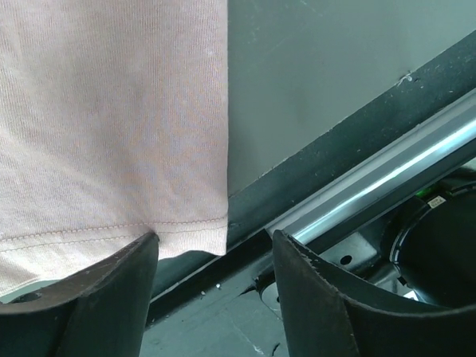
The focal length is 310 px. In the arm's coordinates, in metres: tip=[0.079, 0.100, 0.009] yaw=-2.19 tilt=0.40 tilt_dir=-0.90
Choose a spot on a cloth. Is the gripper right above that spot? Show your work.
Cloth: at (97, 103)
Going straight down, the gripper lands at: (212, 234)
Error right in the picture ≈ -0.042 m
Error up in the picture ≈ 0.063 m
Picture right, in the arm's axes = (cos(yaw), sin(yaw)) = (cos(-2.19), sin(-2.19)) = (-0.580, -0.814)
Picture up, in the arm's axes = (-sin(yaw), cos(yaw)) = (0.814, -0.580)
Move = error right × picture right + error up × picture up = -0.042 × (-0.580, -0.814) + 0.063 × (0.814, -0.580) = (0.076, -0.002) m
Target = tip + move = (0.079, 0.100) + (0.076, -0.002) = (0.155, 0.098) m
Distance to move = √(0.076² + (-0.002)²) = 0.076 m
Lined up (within 0.02 m)? 0.076 ≥ 0.02, so no
